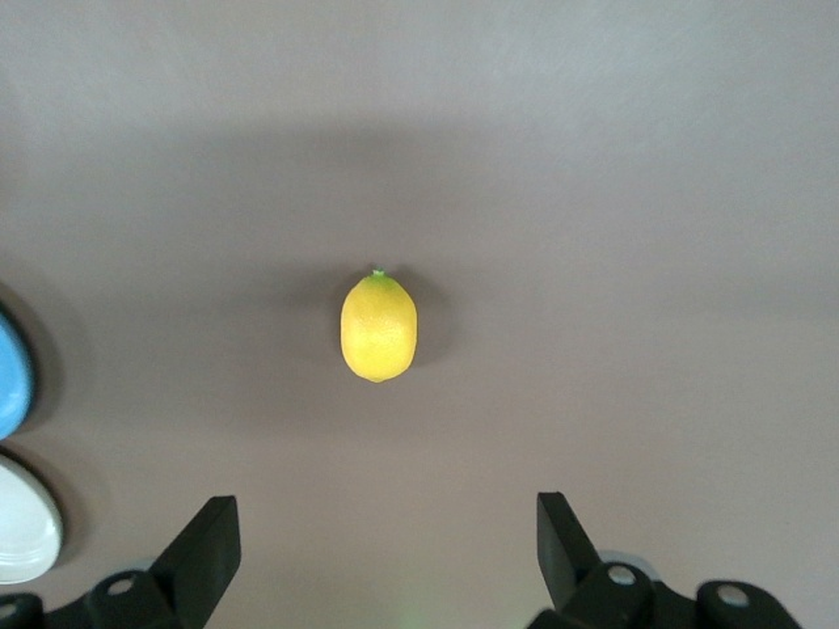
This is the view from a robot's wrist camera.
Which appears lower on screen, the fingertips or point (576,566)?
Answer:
point (576,566)
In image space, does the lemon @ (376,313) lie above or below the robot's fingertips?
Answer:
above
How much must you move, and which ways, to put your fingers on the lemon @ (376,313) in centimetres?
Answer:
2.1 to the left, 3.7 up, 21.8 forward
